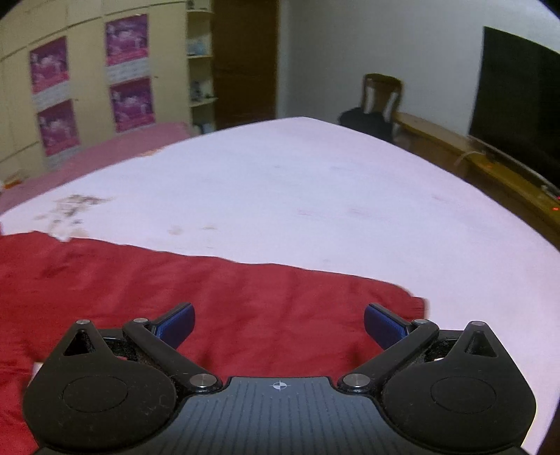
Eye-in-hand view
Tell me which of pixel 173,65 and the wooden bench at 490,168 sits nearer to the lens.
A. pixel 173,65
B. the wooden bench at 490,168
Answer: B
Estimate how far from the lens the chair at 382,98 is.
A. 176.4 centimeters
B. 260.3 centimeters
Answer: A
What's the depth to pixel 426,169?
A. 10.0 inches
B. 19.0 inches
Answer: B
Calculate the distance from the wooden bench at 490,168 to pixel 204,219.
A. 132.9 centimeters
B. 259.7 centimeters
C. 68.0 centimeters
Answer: A
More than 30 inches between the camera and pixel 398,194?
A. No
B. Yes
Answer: A
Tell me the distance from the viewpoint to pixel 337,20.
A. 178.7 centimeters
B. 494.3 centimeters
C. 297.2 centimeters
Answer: A
